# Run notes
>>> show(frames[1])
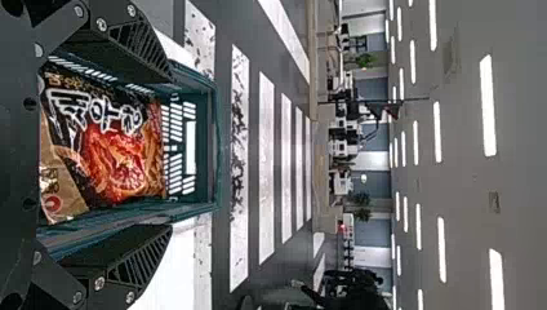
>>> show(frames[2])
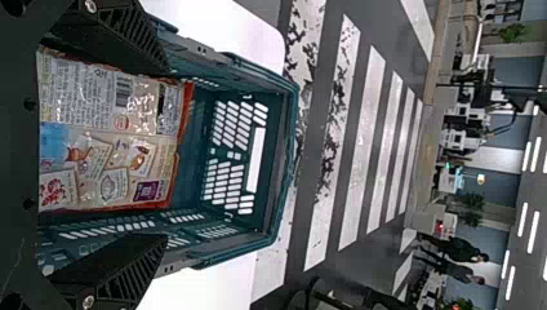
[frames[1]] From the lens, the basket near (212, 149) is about eighteen inches away.
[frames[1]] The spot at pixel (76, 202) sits eleven inches from the camera.
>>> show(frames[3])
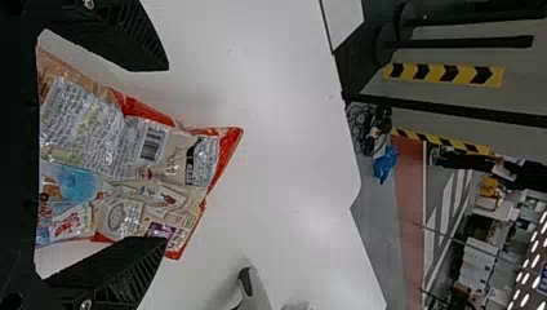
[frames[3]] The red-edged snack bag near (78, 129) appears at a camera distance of nine inches.
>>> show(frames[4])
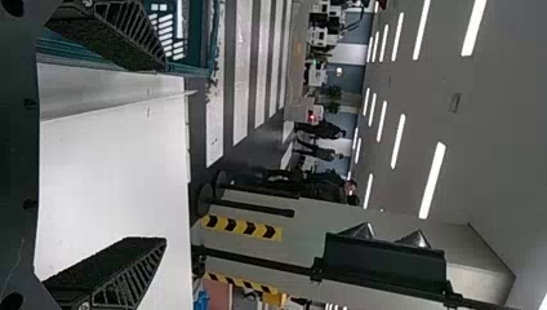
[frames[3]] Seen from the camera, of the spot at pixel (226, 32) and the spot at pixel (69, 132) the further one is the spot at pixel (226, 32).
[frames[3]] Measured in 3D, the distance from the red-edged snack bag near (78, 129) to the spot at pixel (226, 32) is eight inches.
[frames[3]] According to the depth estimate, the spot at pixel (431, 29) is ninety-four inches from the camera.
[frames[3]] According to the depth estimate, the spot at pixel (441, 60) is eighty-three inches from the camera.
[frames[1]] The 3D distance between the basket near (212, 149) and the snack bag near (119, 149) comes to five inches.
